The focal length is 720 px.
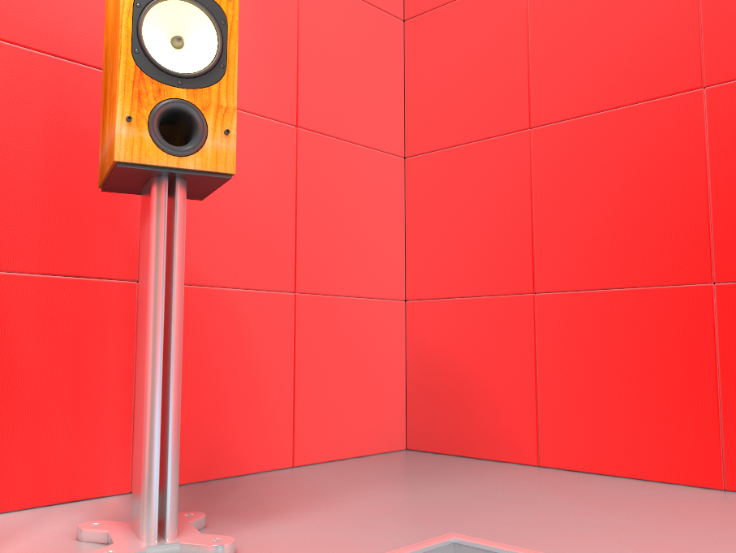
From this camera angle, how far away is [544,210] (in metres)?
2.12

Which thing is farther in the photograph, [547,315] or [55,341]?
[547,315]

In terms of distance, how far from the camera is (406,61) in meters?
2.54

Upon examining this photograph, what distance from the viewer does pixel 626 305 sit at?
6.34 feet

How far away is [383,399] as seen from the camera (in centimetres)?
235

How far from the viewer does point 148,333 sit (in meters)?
1.22

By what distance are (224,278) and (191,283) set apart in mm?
102

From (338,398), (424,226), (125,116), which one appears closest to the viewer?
(125,116)

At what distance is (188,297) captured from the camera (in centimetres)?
184

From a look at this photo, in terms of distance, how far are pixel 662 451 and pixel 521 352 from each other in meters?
0.48

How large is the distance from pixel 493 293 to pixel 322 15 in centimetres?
103

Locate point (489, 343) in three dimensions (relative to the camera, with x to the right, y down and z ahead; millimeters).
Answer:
(375, 205, 2221)

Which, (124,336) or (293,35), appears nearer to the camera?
(124,336)

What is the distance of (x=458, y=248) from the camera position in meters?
2.33

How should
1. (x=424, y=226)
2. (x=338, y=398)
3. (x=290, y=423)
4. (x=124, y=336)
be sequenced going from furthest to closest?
(x=424, y=226), (x=338, y=398), (x=290, y=423), (x=124, y=336)

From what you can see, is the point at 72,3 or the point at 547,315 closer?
the point at 72,3

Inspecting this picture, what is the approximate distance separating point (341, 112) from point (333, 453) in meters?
1.07

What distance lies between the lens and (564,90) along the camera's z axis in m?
2.11

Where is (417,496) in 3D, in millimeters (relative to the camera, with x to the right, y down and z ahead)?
(114, 508, 1666)

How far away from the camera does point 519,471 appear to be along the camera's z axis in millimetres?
2007

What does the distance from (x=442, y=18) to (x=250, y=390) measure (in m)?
1.41

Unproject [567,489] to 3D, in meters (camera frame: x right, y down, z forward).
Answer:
(0.49, 0.52, 1.76)

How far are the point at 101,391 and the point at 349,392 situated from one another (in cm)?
81
